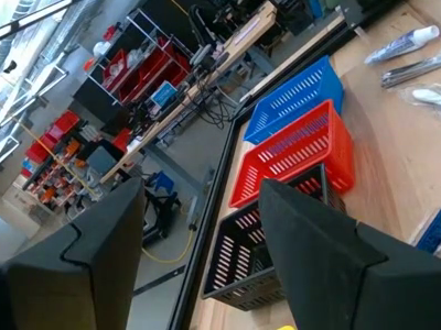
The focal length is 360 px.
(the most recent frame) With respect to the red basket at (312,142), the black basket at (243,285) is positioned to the left in the frame.
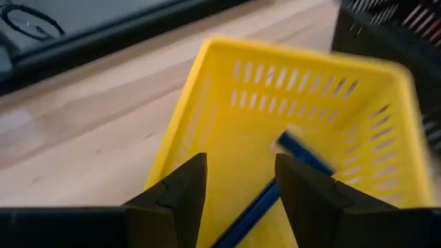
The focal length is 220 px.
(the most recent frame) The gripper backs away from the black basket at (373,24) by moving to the left.
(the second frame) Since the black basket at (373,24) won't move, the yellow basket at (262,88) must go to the right in the image to meet it.
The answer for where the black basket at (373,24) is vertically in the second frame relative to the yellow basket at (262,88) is up.
